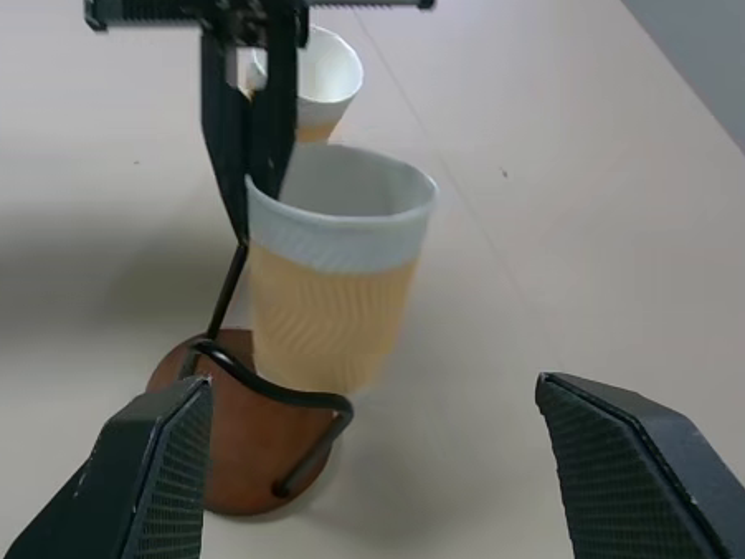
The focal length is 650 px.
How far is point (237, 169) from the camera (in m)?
0.227
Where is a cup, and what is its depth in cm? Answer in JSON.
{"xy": [336, 245], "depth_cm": 21.6}
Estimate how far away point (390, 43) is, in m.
0.572
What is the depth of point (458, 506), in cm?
37.7
